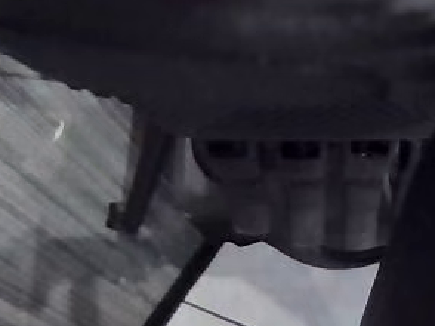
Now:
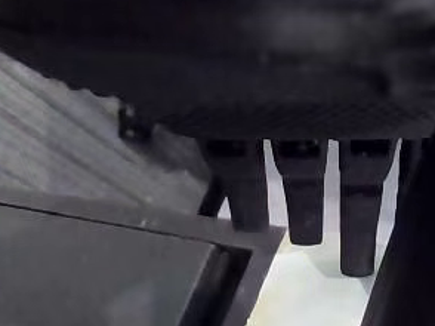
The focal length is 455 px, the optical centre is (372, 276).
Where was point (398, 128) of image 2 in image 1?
on the gripper
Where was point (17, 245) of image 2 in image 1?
out of view
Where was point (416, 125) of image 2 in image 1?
on the gripper
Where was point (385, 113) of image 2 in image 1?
on the gripper
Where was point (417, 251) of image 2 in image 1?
on the gripper
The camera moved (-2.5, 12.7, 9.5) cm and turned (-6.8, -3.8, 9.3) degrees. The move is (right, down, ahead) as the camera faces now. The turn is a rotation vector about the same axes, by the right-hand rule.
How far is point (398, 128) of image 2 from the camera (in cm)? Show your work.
Same point in image 1: it moves with the camera, so can't triangulate
Estimated depth ≈ 8.2 cm
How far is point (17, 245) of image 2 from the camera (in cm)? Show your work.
Same point in image 1: out of view, so can't triangulate
Estimated depth ≈ 36.3 cm
